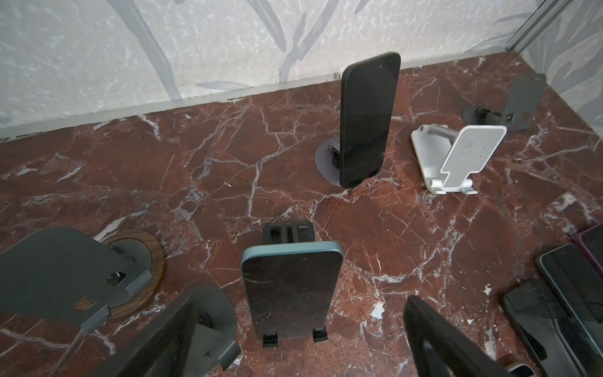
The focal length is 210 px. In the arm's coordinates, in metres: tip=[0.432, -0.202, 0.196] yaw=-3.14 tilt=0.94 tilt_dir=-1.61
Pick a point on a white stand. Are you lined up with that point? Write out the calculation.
White stand: at (447, 162)
Spot straight below the gripper: (291, 307)
Error right in the picture ~ 0.217 m
Error up in the picture ~ 0.167 m
Picture right, in the arm's axes = (cos(yaw), sin(yaw)) = (cos(-3.14), sin(-3.14)) = (-1.000, -0.002)
Picture up, in the arm's axes = (-sin(yaw), cos(yaw)) = (0.002, -1.000)
Move = error right * picture right + error up * picture up = 0.217 * (-1.000, -0.002) + 0.167 * (0.002, -1.000) = (-0.217, -0.167) m
Goal = tip + move = (0.432, -0.202) + (-0.217, -0.167) = (0.215, -0.369) m
Length of the move = sqrt((-0.217)**2 + (-0.167)**2) = 0.274 m
Lined up (within 0.02 m)? 0.274 >= 0.02, so no
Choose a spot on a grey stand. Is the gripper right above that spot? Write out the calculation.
Grey stand: at (323, 156)
Spot straight below the gripper: (291, 307)
Error right in the picture ~ 0.052 m
Error up in the picture ~ 0.203 m
Picture right, in the arm's axes = (cos(yaw), sin(yaw)) = (cos(-3.14), sin(-3.14)) = (-1.000, -0.002)
Picture up, in the arm's axes = (-sin(yaw), cos(yaw)) = (0.002, -1.000)
Move = error right * picture right + error up * picture up = 0.052 * (-1.000, -0.002) + 0.203 * (0.002, -1.000) = (-0.052, -0.203) m
Goal = tip + move = (0.432, -0.202) + (-0.052, -0.203) = (0.380, -0.405) m
Length of the move = sqrt((-0.052)**2 + (-0.203)**2) = 0.210 m
Lined up (within 0.02 m)? 0.210 >= 0.02, so no
